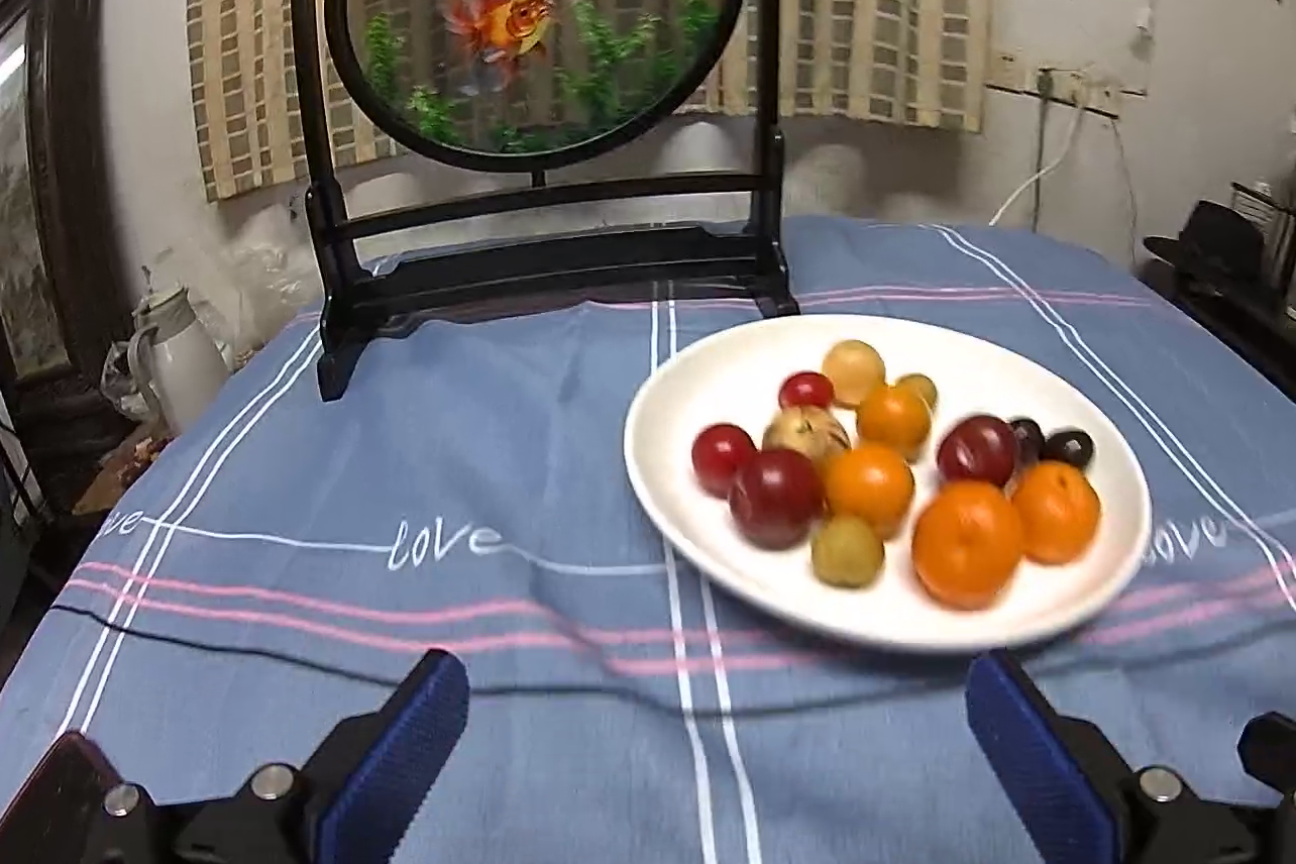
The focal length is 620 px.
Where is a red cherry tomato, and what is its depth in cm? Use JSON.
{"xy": [723, 448], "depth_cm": 26.9}
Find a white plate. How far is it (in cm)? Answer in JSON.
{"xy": [723, 380], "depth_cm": 34.1}
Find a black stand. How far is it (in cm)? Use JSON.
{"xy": [745, 261], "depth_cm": 45.8}
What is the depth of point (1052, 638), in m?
0.218
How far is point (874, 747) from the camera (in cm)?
19.1
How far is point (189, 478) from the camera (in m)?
0.283
